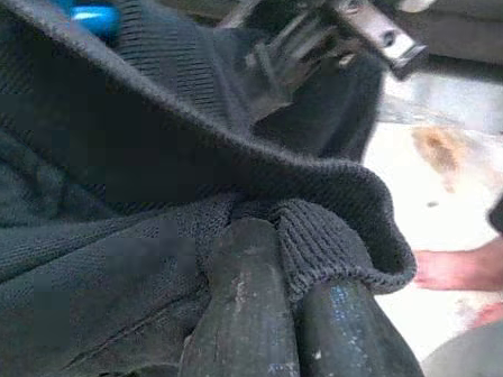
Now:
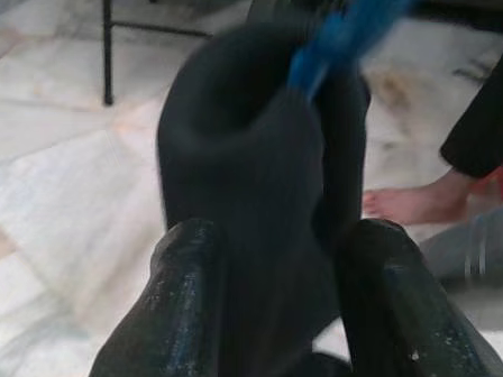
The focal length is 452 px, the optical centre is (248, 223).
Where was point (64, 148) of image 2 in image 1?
hidden
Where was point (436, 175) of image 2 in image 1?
[482, 239]
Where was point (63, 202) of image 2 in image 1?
hidden
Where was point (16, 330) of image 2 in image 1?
hidden
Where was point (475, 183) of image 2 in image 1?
out of view
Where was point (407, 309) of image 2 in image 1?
on the gripper
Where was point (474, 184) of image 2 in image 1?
out of view
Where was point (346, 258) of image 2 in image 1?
on the gripper
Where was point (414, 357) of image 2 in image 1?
on the gripper
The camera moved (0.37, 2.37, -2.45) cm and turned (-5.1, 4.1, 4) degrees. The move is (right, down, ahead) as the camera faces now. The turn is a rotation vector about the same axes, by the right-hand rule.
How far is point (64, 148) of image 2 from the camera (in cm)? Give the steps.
Match in image 1: hidden, so can't triangulate
Estimated depth ≈ 96.1 cm
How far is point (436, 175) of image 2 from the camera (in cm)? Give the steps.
Match in image 1: (482, 239)
Lens distortion: small
Without the rotation = (482, 239) rotated by (5.1, -4.1, -4) degrees = (442, 184)
Shift in y = 184 − 175 = 9 px, too small to triangulate
Estimated depth ≈ 100.9 cm
